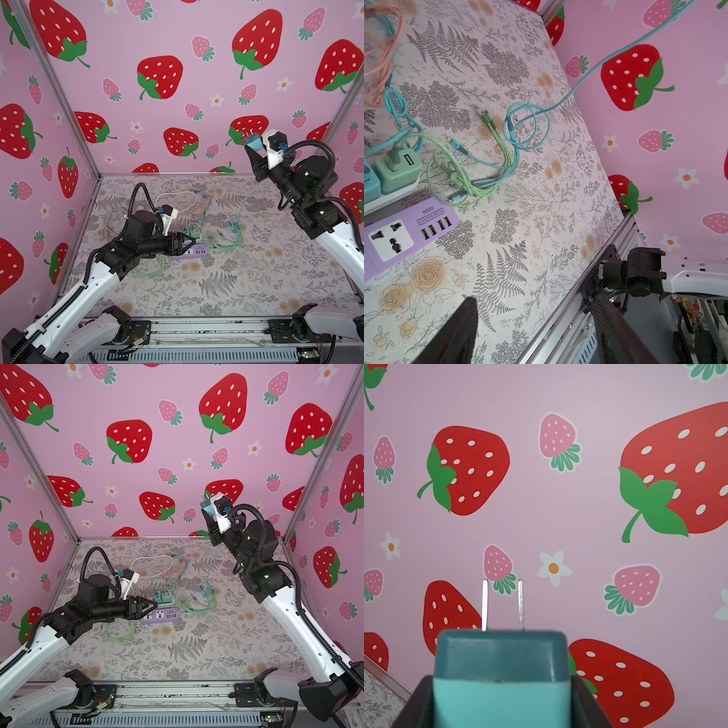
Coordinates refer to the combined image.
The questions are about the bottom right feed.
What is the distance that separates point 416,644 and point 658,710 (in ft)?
1.665

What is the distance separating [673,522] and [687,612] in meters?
0.133

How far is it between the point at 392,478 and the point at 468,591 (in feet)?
0.981

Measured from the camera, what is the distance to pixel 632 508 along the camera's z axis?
479 mm

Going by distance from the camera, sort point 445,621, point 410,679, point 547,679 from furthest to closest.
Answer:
1. point 410,679
2. point 445,621
3. point 547,679

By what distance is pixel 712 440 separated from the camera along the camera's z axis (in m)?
0.437

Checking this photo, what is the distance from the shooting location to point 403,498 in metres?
0.598

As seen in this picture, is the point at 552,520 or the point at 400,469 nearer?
the point at 552,520

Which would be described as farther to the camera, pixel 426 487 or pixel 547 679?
pixel 426 487

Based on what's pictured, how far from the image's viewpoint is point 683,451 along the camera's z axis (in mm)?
449

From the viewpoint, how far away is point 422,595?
24.63 inches

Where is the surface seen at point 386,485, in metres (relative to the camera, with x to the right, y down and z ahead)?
(-0.370, -0.131, 0.605)

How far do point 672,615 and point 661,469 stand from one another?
21.4 centimetres

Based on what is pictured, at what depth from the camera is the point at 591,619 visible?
52.7 centimetres

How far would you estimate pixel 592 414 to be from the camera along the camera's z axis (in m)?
0.471

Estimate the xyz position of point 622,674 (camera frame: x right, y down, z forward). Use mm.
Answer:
(125, 206, 528)

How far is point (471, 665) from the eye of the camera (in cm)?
8.3
